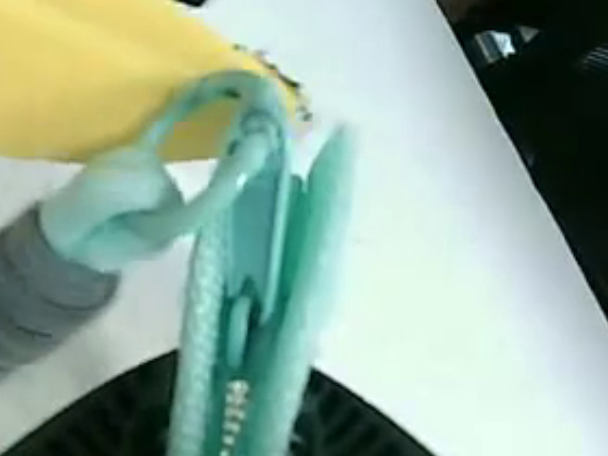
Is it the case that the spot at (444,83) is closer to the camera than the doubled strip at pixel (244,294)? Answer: no
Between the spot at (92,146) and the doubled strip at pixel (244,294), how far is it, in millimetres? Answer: approximately 32 mm
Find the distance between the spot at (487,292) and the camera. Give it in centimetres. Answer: approximately 43.7 cm
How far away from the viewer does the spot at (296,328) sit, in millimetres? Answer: approximately 123 mm
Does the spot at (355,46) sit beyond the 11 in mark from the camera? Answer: yes
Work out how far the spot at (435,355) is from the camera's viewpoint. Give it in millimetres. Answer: approximately 403 mm
